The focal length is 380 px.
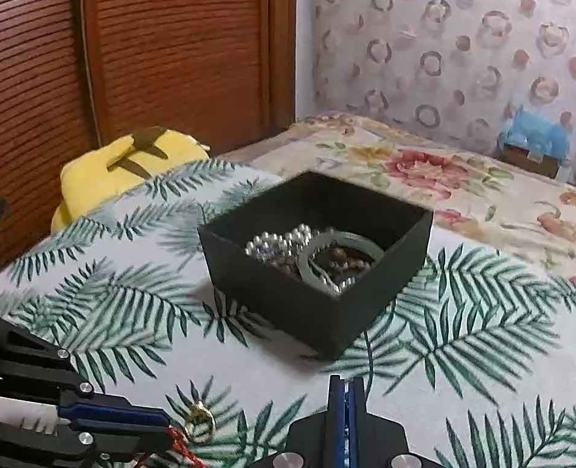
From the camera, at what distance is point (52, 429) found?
0.193m

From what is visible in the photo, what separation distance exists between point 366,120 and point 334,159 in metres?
0.380

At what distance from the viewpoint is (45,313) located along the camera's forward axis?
0.295 meters

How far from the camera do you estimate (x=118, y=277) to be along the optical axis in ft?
1.075

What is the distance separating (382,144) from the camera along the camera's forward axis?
1335 millimetres

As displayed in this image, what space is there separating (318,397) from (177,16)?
1.140 metres

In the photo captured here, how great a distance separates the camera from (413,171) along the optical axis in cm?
116.3

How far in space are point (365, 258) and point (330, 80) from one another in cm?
221.7

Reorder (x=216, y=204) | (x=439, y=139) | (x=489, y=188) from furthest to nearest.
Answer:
1. (x=439, y=139)
2. (x=489, y=188)
3. (x=216, y=204)

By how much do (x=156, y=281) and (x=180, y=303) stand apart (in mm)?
45

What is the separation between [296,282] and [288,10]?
7.343 feet

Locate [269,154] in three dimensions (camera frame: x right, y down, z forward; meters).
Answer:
(-0.063, -0.252, 1.172)

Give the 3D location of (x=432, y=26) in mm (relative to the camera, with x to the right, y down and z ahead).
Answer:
(725, -1178, 1727)

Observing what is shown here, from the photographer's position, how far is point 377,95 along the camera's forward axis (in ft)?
6.987

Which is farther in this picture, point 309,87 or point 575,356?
point 309,87

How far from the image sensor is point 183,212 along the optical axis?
0.417 meters

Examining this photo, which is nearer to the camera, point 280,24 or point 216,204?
point 216,204

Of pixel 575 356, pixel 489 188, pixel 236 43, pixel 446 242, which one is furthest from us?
pixel 236 43

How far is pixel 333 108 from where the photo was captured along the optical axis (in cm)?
235.0

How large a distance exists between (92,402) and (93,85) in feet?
3.049

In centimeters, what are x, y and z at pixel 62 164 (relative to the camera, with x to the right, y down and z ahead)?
(-60.9, -20.8, 86.9)

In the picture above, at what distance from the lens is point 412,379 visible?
21.1 centimetres
